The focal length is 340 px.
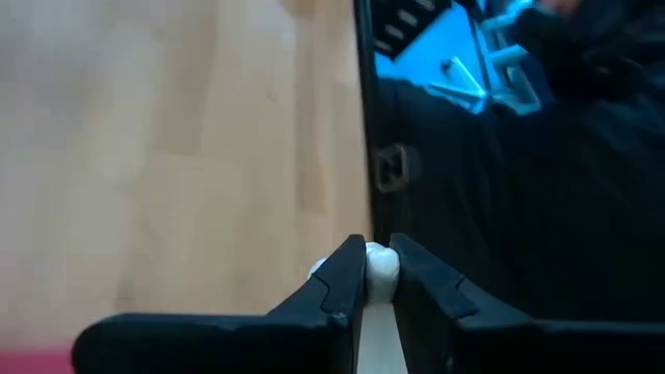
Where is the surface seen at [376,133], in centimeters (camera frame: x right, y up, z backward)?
(5.3, 7.3, -43.2)

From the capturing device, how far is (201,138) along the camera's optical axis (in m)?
0.315

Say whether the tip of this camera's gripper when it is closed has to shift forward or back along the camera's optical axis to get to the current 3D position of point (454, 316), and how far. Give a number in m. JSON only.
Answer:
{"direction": "back", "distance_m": 0.052}

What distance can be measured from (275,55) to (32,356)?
1.122ft

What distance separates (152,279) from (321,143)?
0.218m

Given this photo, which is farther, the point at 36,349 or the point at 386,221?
the point at 386,221

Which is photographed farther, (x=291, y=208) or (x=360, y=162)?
(x=360, y=162)

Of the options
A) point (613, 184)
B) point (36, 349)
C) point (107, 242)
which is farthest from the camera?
point (613, 184)

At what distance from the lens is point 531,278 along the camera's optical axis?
467 mm

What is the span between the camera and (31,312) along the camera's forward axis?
220 mm

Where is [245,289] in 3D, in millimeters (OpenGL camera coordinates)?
(-79, -87, -295)

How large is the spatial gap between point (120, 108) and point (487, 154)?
1.643 feet

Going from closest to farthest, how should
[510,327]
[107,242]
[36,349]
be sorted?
[510,327] < [36,349] < [107,242]

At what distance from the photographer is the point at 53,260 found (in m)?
0.233

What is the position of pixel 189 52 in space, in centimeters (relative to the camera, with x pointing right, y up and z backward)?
(-14.7, 13.9, -33.6)

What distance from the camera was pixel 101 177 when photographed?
10.39 inches

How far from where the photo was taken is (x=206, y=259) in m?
0.285

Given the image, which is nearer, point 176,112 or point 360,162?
point 176,112

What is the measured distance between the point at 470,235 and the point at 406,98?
254 mm

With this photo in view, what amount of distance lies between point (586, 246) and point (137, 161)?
52.8 centimetres

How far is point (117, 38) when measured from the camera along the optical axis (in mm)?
304

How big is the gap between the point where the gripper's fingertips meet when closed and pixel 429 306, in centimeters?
4.6

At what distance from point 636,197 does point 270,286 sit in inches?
17.93

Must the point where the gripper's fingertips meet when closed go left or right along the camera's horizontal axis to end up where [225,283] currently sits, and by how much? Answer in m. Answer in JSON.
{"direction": "left", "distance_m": 0.104}

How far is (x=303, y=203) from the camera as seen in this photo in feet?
1.156

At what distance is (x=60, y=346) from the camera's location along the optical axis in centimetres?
22.2

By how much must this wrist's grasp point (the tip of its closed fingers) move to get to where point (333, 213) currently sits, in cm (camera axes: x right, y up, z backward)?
(-1.3, -0.6, -25.7)
